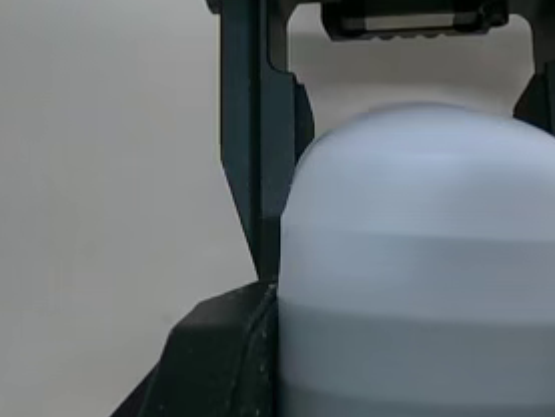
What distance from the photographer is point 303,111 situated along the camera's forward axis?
135 mm

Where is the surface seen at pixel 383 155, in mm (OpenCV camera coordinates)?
(12, -6, 86)

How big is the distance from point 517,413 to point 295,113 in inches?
2.69

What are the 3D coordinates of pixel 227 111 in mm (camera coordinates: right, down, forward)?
(-8, -16, 130)

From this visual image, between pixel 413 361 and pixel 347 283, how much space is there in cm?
1.1

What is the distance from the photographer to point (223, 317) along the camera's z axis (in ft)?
0.261

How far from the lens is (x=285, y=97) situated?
0.426 ft

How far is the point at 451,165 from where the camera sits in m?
0.082

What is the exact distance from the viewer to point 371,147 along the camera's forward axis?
0.089 metres

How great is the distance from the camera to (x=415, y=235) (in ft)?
0.262

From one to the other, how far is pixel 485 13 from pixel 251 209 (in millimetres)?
64

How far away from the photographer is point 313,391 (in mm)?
82

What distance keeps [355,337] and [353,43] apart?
11.0 cm

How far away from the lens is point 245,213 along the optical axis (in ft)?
0.399

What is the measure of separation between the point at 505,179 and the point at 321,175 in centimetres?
2.2

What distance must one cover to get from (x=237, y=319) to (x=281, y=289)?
0.013m

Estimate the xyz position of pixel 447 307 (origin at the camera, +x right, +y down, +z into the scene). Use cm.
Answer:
(1.7, 1.0, 7.7)

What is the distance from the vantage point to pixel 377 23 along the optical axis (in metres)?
0.156
